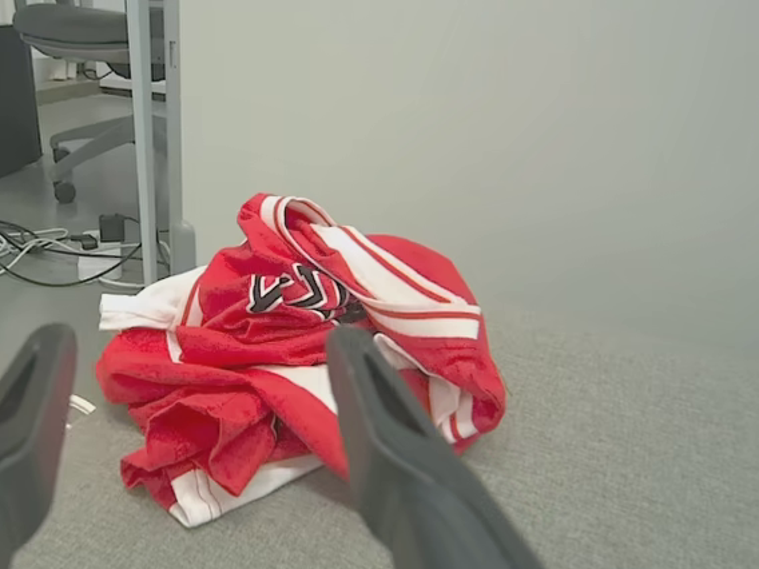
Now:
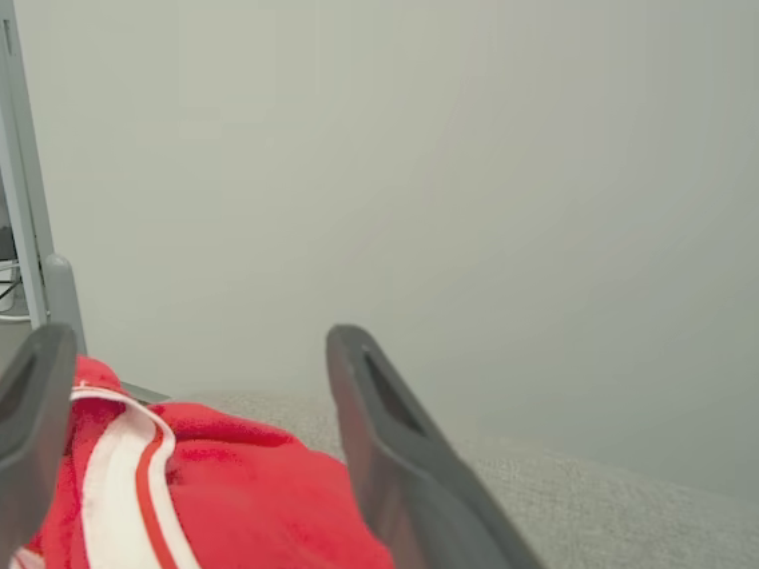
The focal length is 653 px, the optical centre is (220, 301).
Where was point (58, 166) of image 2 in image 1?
[195, 150]
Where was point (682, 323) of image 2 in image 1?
[654, 271]
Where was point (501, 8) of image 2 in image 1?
[533, 47]
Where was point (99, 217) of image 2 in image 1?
[223, 190]
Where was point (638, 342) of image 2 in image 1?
[623, 286]
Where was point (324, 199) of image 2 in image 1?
[400, 178]
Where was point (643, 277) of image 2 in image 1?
[627, 237]
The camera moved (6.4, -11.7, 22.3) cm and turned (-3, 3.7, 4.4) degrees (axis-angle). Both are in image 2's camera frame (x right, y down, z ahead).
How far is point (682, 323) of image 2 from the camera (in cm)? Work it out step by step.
Same point in image 1: (654, 271)
Lens distortion: too large to triangulate
Depth: about 47.9 cm
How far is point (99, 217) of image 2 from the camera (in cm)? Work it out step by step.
Same point in image 1: (223, 190)
Lens distortion: small
Without the rotation = (223, 190) rotated by (3, -3.7, -4.4) degrees = (171, 156)
Disparity in x = 171 - 99 = 72 px
Pixels from centre = 171 - 220 = -49 px
Depth = (focal length * move right - pixels from centre * move ahead) / disparity = (653 * 6.4 - (-49) * 22.3) / 72 = (4179.2 - (-1092.7)) / 72 = 5271.9 / 72 = 73.2 cm
